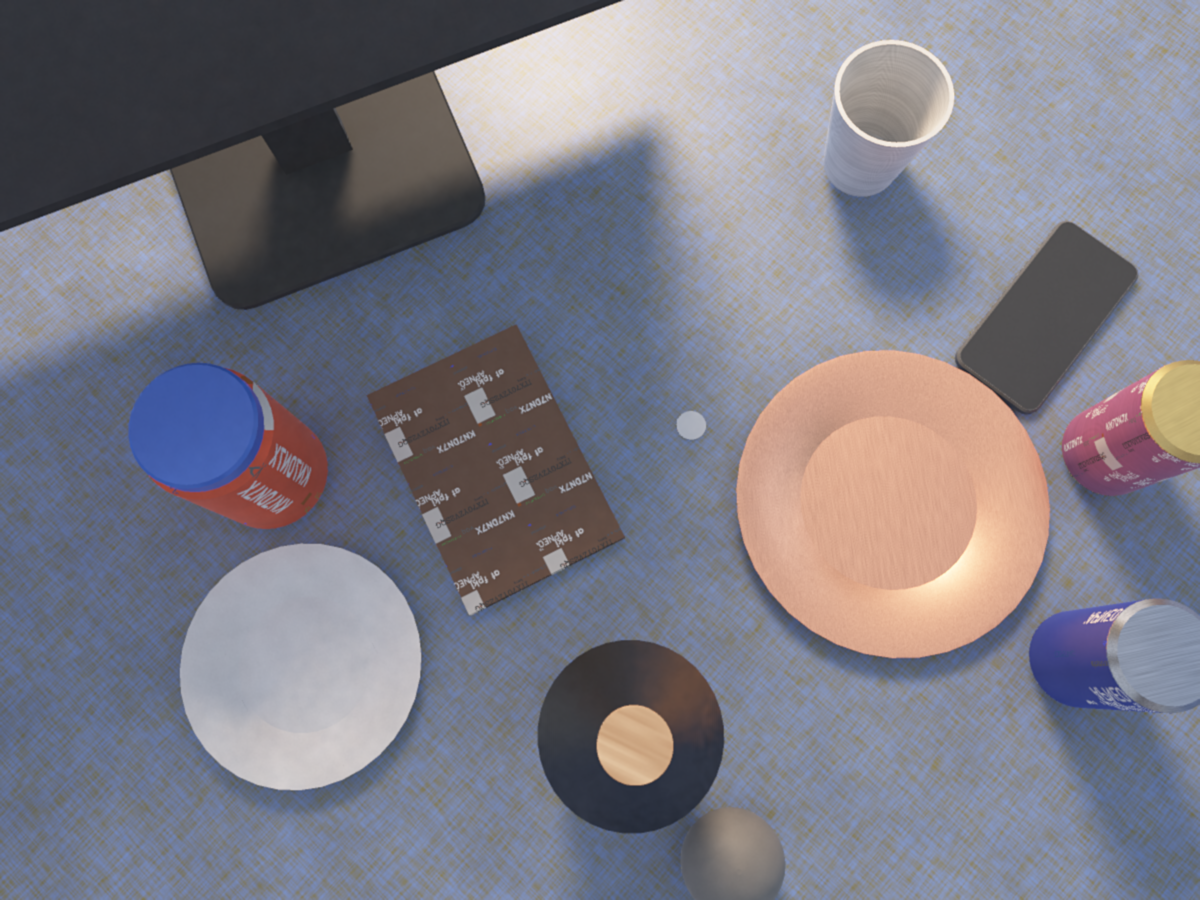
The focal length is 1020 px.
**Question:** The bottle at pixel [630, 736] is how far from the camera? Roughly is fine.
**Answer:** Roughly 40 cm from the viewpoint.

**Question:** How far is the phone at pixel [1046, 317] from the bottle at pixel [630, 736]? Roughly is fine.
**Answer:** I get 52 cm.

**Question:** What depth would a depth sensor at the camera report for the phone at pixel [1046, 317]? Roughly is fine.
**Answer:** Around 76 cm.

